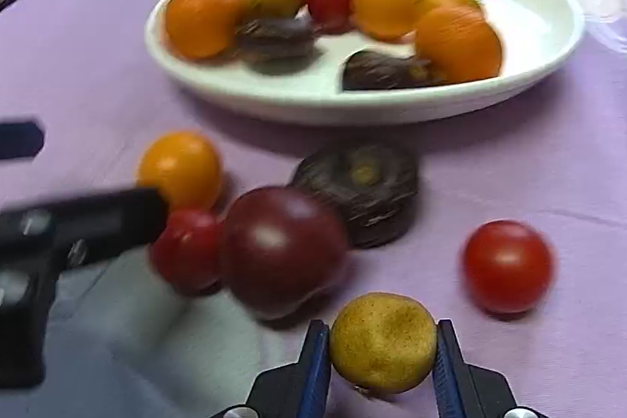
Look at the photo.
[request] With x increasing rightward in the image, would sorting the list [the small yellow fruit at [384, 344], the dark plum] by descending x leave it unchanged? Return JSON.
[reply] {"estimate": "yes"}
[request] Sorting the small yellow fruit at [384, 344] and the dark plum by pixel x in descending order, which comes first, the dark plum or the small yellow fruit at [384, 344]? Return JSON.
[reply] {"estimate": "the small yellow fruit"}
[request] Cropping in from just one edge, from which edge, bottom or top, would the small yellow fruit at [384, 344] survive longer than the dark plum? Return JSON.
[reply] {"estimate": "top"}
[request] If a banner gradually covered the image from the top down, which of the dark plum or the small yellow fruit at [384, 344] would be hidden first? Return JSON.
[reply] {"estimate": "the dark plum"}
